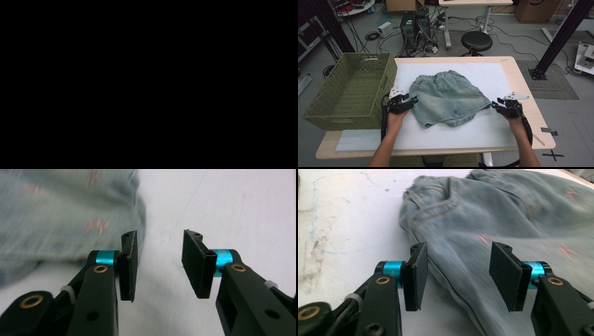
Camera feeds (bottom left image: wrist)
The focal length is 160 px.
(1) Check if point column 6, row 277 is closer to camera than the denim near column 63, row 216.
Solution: Yep.
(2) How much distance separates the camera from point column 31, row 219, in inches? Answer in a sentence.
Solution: Point column 31, row 219 is at a depth of 6.8 in.
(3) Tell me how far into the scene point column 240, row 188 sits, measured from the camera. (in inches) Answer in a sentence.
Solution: The distance between the lens and point column 240, row 188 is 8.6 in.
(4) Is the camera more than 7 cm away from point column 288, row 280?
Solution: Yep.
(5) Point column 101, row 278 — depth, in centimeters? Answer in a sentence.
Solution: Point column 101, row 278 has a depth from the camera of 6.6 cm.
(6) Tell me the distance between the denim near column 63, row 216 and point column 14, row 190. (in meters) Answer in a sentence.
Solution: Measured point to point, the denim near column 63, row 216 and point column 14, row 190 are 0.086 m apart.
